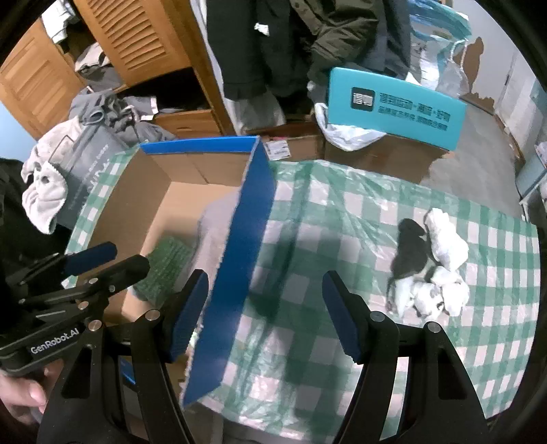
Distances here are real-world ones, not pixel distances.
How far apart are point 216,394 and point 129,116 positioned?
1059 mm

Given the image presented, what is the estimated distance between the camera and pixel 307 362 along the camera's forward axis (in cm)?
21.4

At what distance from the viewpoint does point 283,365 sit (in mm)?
213

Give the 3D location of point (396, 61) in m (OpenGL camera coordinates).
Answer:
(0.284, 0.344, -0.289)

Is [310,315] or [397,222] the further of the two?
[397,222]

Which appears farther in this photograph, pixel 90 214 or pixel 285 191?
pixel 90 214

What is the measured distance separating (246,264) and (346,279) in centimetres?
13.0

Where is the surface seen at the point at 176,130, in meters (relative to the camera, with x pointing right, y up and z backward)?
(-0.416, 0.425, -0.865)

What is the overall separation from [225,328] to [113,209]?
0.248m

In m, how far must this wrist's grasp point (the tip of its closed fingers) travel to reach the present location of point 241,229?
0.092

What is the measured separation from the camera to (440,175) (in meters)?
0.650

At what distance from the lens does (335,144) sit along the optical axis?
453 millimetres

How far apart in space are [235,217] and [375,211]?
0.678ft

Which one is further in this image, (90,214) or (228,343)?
(90,214)

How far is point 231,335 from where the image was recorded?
0.225 metres

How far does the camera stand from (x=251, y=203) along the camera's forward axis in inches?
9.14

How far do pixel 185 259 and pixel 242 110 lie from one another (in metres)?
0.571

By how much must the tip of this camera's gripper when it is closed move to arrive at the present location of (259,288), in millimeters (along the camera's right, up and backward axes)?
(-8, -50, -135)

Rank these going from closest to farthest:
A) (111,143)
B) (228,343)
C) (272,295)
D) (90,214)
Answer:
(228,343) → (272,295) → (90,214) → (111,143)

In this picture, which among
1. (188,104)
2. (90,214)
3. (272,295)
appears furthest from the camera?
(188,104)

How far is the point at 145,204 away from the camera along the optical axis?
1.105ft

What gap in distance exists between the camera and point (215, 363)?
18.8 centimetres

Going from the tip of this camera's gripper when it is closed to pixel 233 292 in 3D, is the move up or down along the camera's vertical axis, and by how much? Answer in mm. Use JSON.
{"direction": "down", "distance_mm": 40}

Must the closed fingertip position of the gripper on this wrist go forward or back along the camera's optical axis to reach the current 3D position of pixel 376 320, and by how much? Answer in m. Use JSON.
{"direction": "back", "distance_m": 0.060}

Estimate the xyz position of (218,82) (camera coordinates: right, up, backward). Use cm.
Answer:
(-14.5, 43.9, -55.3)

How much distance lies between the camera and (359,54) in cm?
31.1

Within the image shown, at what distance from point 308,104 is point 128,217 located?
0.766 m
